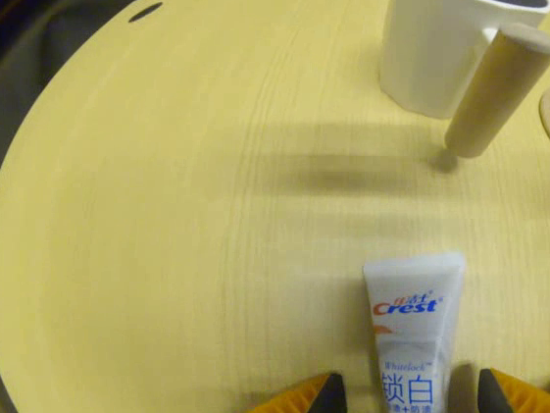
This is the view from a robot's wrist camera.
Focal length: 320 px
distance from camera to the surface at (194, 278) (mm) = 171
distance from camera to the surface at (194, 269) (mm) = 173
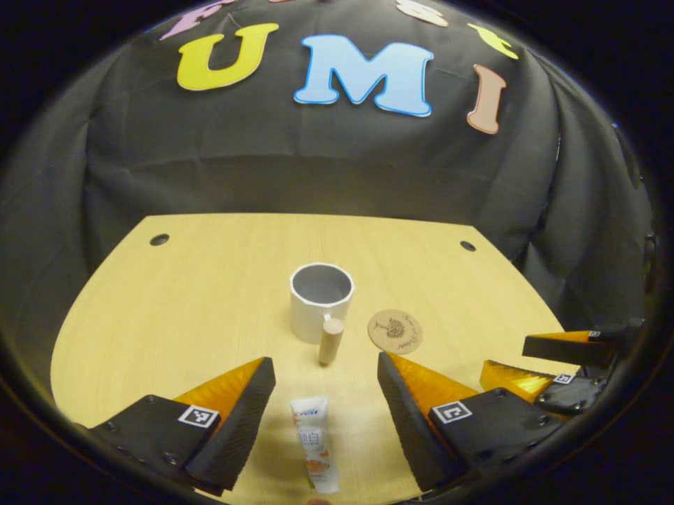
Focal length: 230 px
distance from camera to the surface at (373, 97) (mm) = 432
distance from camera to the surface at (240, 203) (mm) = 584
